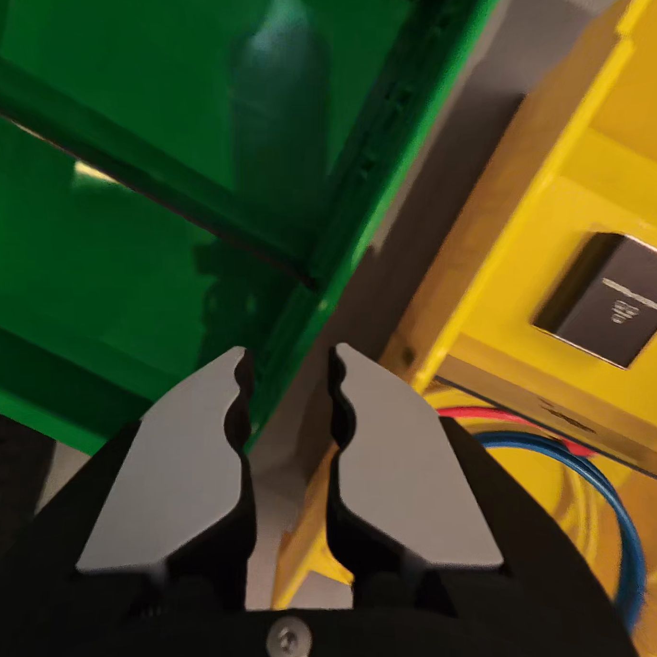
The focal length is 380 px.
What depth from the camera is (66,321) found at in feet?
0.759

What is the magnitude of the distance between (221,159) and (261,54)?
52 millimetres

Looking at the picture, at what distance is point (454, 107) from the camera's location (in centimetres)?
21.6

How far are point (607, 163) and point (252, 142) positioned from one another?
0.183m

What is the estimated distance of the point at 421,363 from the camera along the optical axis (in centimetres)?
14.3

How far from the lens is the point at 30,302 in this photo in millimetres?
228

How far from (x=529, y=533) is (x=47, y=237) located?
268mm

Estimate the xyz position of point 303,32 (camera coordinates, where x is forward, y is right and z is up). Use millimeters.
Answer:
(205, -13, 141)

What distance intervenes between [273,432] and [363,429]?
0.178m

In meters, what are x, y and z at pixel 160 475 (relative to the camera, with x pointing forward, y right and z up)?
(0.073, -0.035, -0.031)

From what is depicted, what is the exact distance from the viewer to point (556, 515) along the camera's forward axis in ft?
0.898

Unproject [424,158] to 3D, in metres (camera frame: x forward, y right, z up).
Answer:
(0.221, 0.049, 0.087)

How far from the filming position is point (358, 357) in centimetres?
12.0

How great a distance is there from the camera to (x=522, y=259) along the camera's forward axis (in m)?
0.233

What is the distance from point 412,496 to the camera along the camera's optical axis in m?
0.073

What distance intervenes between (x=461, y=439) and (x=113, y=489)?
76 millimetres

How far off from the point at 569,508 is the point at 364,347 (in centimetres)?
18.9

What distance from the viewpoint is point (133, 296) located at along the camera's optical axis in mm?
230
